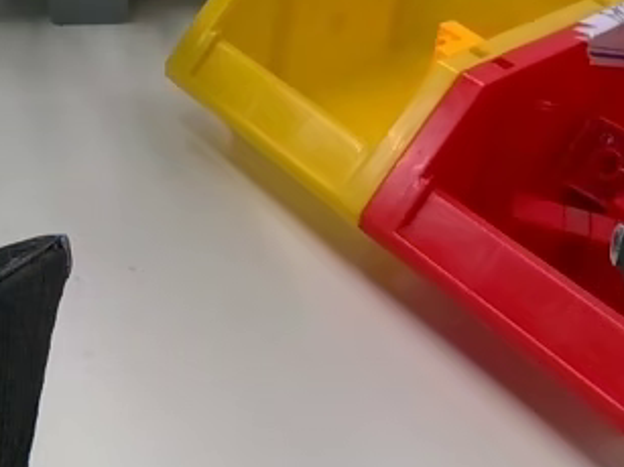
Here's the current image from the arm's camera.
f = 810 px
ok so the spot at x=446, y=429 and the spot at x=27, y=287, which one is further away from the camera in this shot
the spot at x=446, y=429

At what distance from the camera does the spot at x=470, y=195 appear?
298 millimeters

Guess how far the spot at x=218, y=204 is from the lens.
328 millimeters

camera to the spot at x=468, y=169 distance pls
287 millimeters

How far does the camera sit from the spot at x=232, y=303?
291 millimeters

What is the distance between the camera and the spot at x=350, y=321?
293 millimeters

